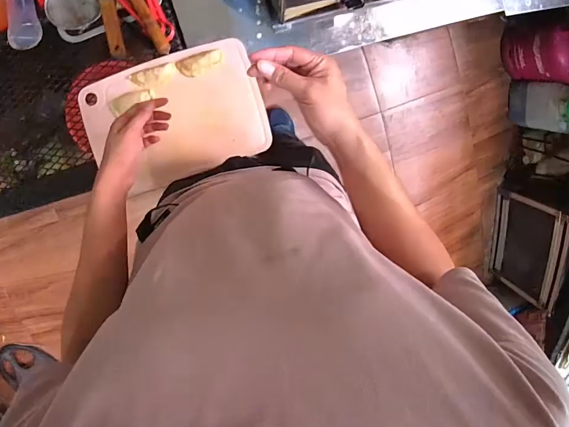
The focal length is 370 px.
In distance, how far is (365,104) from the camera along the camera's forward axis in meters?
1.544

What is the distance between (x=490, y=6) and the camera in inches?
28.52

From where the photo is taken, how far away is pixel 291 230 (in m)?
0.345

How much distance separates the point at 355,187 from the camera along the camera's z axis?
1.454 feet

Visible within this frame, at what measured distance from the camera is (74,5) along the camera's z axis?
20.58 inches

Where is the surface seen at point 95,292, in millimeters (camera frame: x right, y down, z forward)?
(-231, 109, 420)

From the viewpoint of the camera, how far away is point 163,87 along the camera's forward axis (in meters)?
0.635

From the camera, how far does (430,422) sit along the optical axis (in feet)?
0.605

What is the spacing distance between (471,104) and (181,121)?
1.503 m

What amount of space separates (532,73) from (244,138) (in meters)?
1.489

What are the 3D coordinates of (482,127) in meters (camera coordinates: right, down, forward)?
(1.016, -0.376, 1.642)

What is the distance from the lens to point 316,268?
0.296m

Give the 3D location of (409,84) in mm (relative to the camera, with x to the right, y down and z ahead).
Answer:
(558, -524, 1475)

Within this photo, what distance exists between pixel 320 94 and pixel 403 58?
49.50 inches

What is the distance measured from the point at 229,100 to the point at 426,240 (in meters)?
0.441

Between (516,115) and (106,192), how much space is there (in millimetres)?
1841

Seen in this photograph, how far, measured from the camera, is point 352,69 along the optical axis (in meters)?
1.482

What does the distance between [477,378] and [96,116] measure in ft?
2.357
